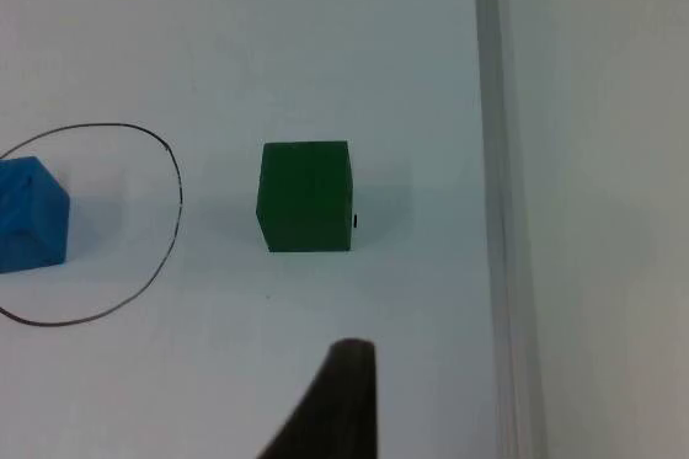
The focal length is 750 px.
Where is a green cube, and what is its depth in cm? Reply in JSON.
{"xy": [305, 195], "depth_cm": 41.2}
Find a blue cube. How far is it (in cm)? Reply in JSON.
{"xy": [26, 213], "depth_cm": 41.8}
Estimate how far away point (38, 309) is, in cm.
44.4
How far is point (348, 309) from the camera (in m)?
0.429
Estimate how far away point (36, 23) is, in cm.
57.2
